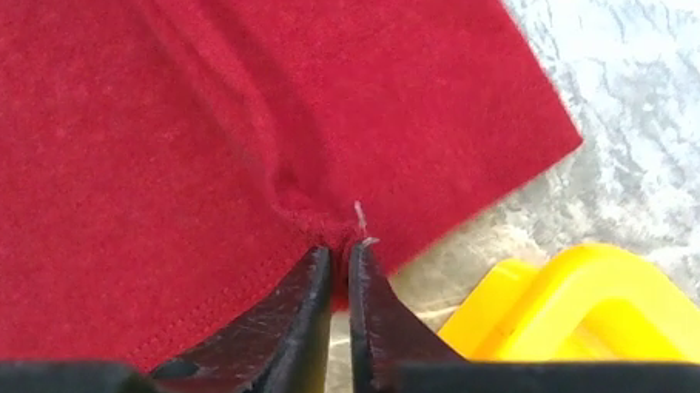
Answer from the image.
Prompt: To grab the red cloth at (154, 42), do I steer left or right? Tell me briefly.
Response: My answer: left.

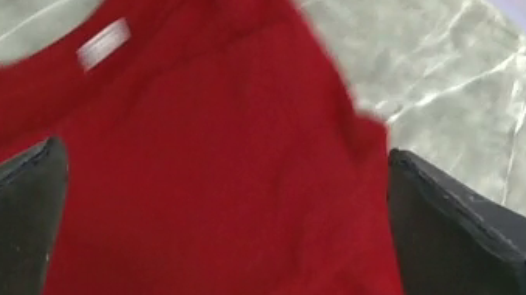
Prompt: To grab the small white label at (115, 33), do I steer left or right? Tell me briefly.
Response: My answer: left.

